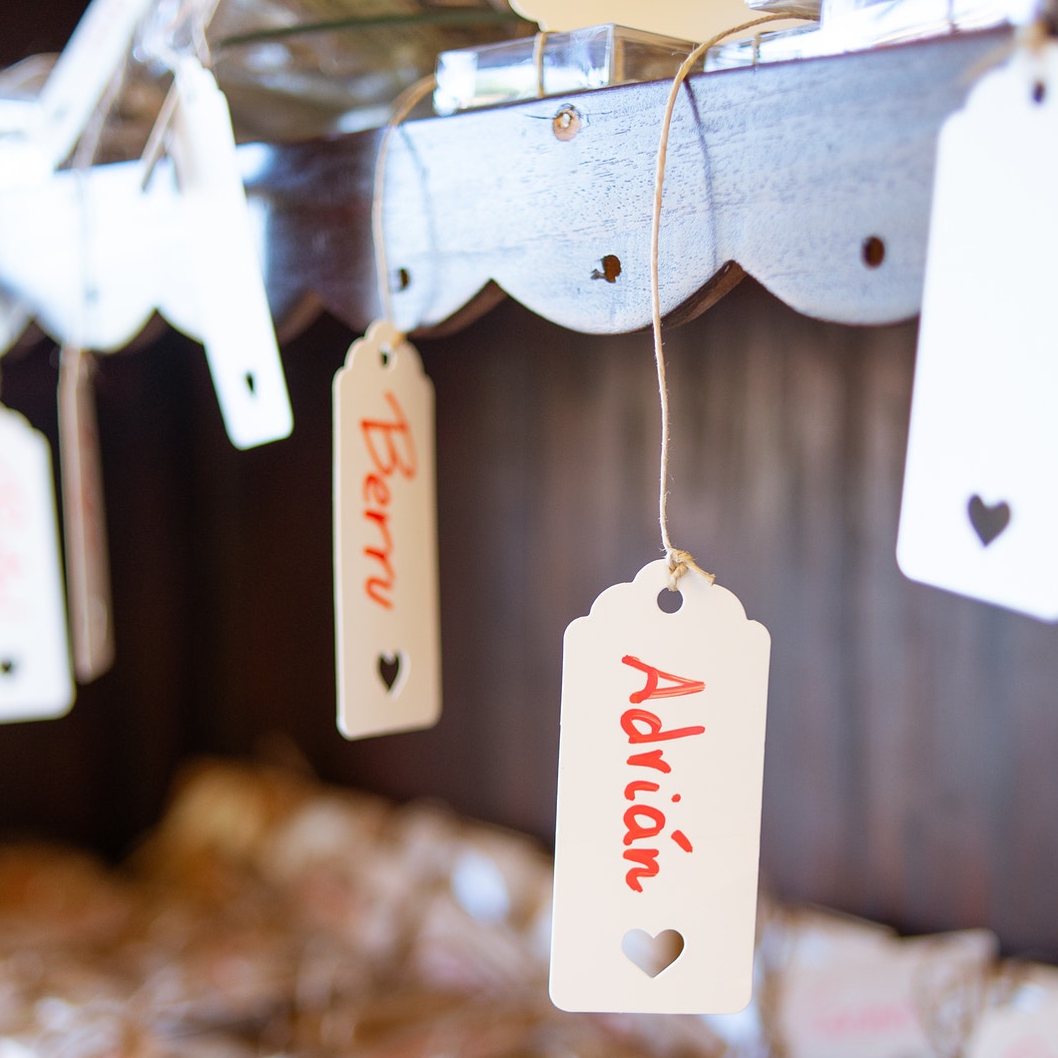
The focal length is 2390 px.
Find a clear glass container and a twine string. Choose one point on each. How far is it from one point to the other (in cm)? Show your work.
Clear glass container: pixel (554, 66), depth ≈ 51.4 cm
Twine string: pixel (656, 301), depth ≈ 47.6 cm
Gap across the image ≈ 6.0 cm
Depth gap = 51.4 - 47.6 = 3.8 cm
Straight-line distance = √(gap across the image² + depth gap²) = √(6.0² + 3.8²) = 7.1 cm
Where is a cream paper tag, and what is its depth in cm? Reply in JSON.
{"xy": [1019, 333], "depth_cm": 41.6}
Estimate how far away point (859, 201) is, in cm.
45.0
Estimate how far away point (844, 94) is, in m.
0.451
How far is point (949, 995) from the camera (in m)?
0.681
